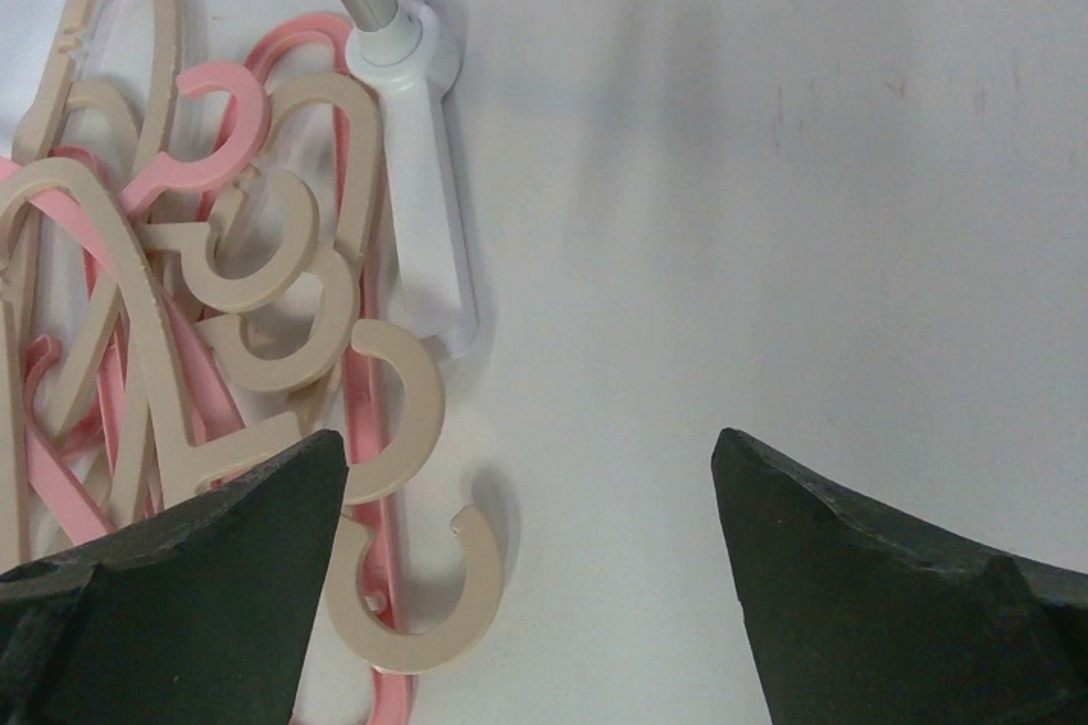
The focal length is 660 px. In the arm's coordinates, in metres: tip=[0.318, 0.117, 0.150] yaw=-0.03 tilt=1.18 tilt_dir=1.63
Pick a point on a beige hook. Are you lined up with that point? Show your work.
Beige hook: at (399, 652)
Spot straight below the gripper: (604, 494)
Gap right in the picture ~ -0.084 m
Gap up in the picture ~ -0.064 m
Picture right, in the arm's axes = (cos(yaw), sin(yaw)) = (cos(-0.03), sin(-0.03)) = (1.000, -0.030)
Picture up, in the arm's axes = (-sin(yaw), cos(yaw)) = (0.030, 1.000)
Move = gap right * picture right + gap up * picture up = -0.084 * (1.000, -0.030) + (-0.064) * (0.030, 1.000) = (-0.086, -0.061) m
New position = tip + move = (0.318, 0.117) + (-0.086, -0.061) = (0.232, 0.056) m
Length of the move = sqrt((-0.086)**2 + (-0.061)**2) = 0.105 m
Lined up (within 0.02 m)? 0.105 >= 0.02, so no
